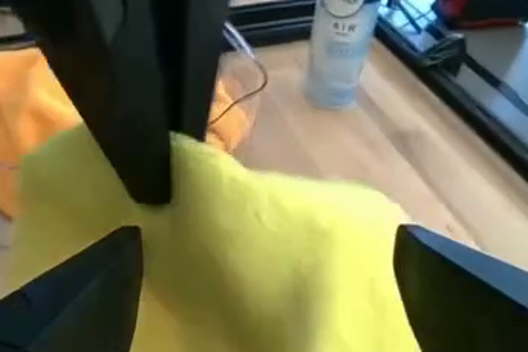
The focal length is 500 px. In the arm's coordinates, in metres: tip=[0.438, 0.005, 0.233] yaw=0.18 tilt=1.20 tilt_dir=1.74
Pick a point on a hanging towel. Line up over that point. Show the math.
Hanging towel: pixel (234, 253)
Where the gripper would land: (275, 247)
Offset right in the picture ≈ -0.008 m
Offset up in the picture ≈ -0.002 m
Picture right, in the arm's axes = (cos(yaw), sin(yaw)) = (cos(0.18), sin(0.18)) = (0.984, 0.179)
Picture up, in the arm's axes = (-sin(yaw), cos(yaw)) = (-0.179, 0.984)
Move = offset right * picture right + offset up * picture up = -0.008 * (0.984, 0.179) + (-0.002) * (-0.179, 0.984) = (-0.008, -0.003) m
New position = tip + move = (0.438, 0.005) + (-0.008, -0.003) = (0.430, 0.002) m
Distance to move = sqrt((-0.008)^2 + (-0.003)^2) = 0.009 m
Lined up already (within 0.02 m)? 0.009 < 0.02, so yes
